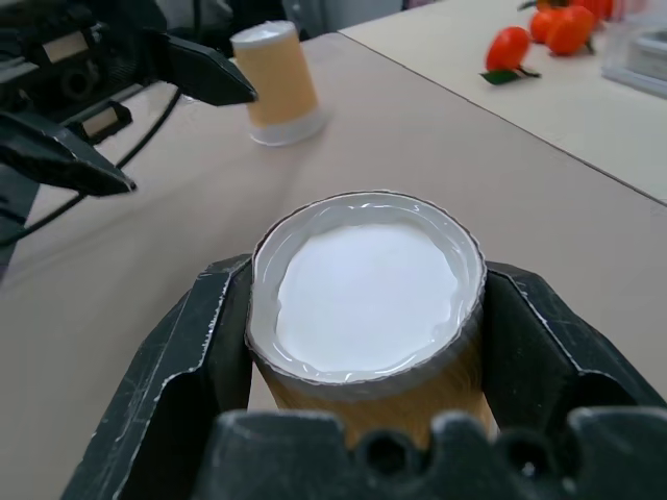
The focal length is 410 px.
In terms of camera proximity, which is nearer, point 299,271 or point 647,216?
point 299,271

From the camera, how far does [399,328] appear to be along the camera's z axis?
0.080 metres

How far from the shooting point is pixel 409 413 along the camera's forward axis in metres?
0.075

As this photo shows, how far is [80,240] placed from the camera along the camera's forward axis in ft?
0.995

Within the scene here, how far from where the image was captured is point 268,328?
89 mm

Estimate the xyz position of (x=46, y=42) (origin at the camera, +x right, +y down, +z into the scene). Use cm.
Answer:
(-11.6, -8.4, 16.8)

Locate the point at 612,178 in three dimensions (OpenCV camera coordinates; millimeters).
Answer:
(176, -43, 254)

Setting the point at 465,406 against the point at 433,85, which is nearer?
the point at 465,406

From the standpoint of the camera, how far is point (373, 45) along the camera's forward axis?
55.0cm

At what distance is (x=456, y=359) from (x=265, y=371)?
0.122 feet

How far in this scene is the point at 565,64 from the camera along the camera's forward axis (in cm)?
39.6

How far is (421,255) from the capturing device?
0.311ft

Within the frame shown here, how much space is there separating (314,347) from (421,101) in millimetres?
357

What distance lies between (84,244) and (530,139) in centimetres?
33.6

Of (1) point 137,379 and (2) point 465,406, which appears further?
(2) point 465,406

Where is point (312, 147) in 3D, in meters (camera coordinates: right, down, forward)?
(-0.014, -0.087, 0.359)

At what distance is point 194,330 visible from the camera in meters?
0.066

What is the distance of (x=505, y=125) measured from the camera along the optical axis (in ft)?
1.068

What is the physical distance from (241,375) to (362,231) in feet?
0.152

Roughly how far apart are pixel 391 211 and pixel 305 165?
23.8 centimetres

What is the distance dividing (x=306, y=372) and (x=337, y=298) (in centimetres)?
2.0

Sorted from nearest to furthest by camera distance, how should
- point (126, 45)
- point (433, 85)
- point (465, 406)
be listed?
point (465, 406) → point (126, 45) → point (433, 85)

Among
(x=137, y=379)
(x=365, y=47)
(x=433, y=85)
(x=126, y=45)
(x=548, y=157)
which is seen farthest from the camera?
(x=365, y=47)
